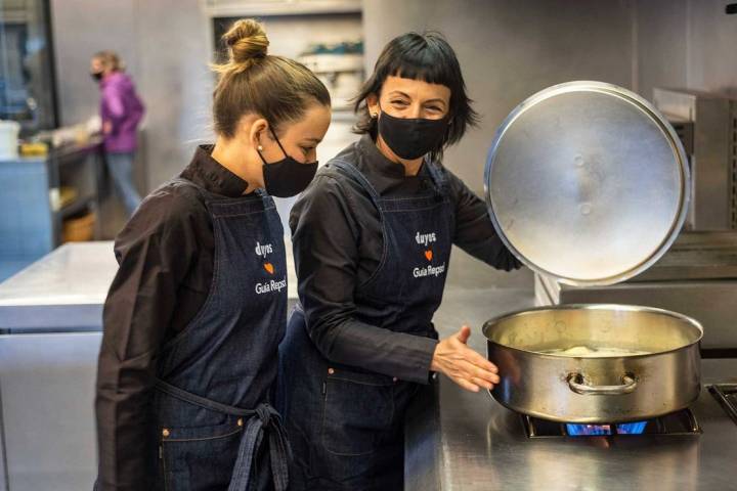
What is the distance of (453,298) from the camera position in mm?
2414

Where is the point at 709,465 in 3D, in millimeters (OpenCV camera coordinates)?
(479, 310, 1317)

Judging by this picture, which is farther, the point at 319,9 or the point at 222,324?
the point at 319,9

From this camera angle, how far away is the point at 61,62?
7.53 metres

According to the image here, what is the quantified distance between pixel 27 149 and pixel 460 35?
157 inches

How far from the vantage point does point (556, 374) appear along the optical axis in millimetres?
1362

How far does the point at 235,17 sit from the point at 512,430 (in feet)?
16.4

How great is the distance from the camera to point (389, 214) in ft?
5.62

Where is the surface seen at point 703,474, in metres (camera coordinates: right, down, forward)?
(0.46, 0.31, 1.29)

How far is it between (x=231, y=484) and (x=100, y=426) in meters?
0.25

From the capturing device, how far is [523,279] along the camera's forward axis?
101 inches

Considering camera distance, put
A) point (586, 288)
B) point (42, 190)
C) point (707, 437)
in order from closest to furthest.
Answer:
point (707, 437) → point (586, 288) → point (42, 190)

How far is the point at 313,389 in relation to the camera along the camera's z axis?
1751 millimetres

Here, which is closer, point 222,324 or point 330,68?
point 222,324

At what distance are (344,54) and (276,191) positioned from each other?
4639 millimetres

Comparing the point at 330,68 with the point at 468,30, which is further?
the point at 330,68

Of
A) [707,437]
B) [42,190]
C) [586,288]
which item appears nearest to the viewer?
[707,437]

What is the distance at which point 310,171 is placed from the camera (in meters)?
1.56

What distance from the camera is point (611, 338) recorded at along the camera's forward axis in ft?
5.55

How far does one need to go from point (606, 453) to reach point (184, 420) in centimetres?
66

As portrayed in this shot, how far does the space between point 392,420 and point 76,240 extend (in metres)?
5.05

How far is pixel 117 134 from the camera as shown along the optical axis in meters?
7.03

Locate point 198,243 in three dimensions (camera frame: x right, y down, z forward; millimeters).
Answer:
(-268, -2, 1474)
